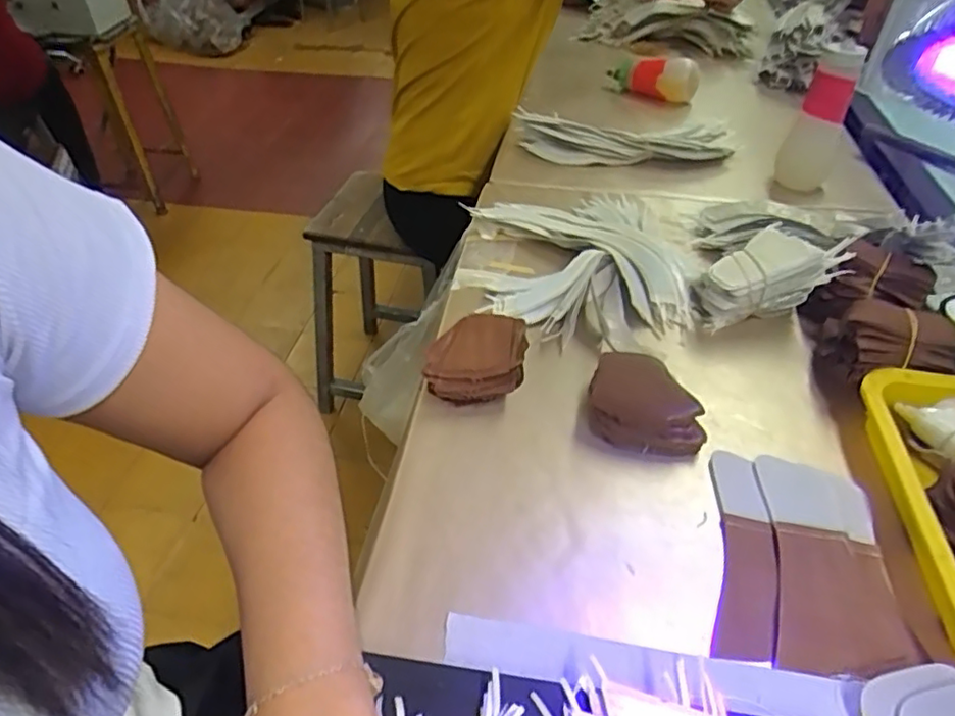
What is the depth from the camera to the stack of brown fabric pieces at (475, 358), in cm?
55.5
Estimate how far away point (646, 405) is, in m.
0.50
